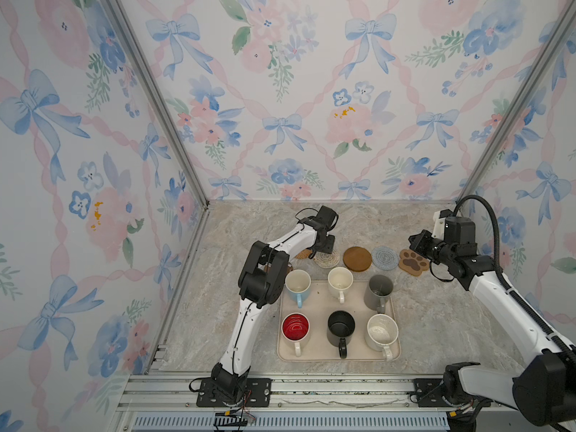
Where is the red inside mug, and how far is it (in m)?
(295, 326), 0.849 m
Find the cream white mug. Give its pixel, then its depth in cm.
(340, 278), 92.8 cm
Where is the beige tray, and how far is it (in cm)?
(317, 349), 83.3 cm
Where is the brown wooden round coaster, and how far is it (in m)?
(357, 259), 1.042 m
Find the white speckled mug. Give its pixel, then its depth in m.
(382, 331), 0.852 m
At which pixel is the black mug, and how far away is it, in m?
(340, 328), 0.860 m
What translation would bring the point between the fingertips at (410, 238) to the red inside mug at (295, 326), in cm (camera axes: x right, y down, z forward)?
-35.8, 27.9, 0.9
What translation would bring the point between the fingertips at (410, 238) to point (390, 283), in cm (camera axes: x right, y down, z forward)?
-5.9, 14.4, 1.5
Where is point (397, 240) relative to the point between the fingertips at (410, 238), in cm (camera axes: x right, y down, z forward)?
3.7, 1.7, 26.2
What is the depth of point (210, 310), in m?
0.911
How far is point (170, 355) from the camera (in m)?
0.821
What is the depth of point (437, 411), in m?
0.728
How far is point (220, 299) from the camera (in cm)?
93.4
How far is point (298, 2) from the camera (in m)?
0.723
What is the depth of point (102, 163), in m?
0.663
